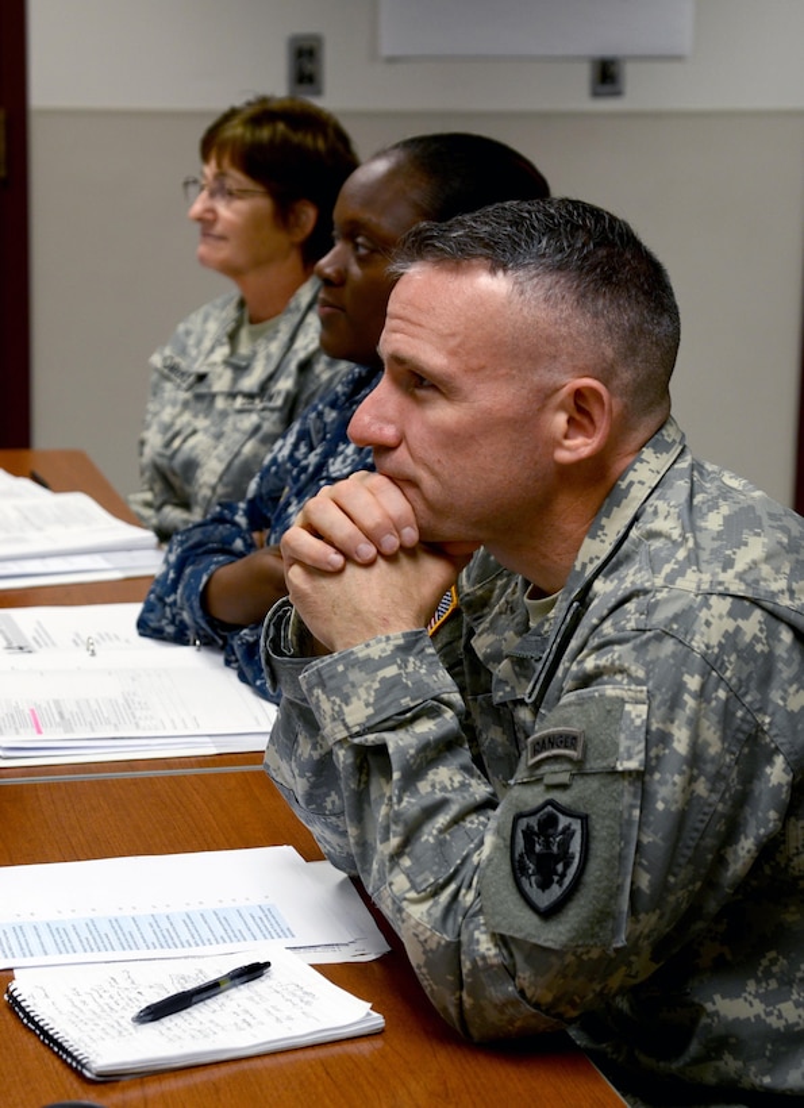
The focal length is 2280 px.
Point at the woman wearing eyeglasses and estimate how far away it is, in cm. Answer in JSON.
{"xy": [247, 323], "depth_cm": 351.6}
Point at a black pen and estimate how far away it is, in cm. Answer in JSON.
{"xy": [200, 993], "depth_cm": 157.4}
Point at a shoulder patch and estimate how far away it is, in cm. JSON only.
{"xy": [547, 854], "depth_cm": 152.0}
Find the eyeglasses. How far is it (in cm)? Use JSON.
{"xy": [216, 191], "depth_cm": 349.5}
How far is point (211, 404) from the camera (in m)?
3.307
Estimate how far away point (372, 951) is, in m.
1.682
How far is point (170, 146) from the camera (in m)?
4.934
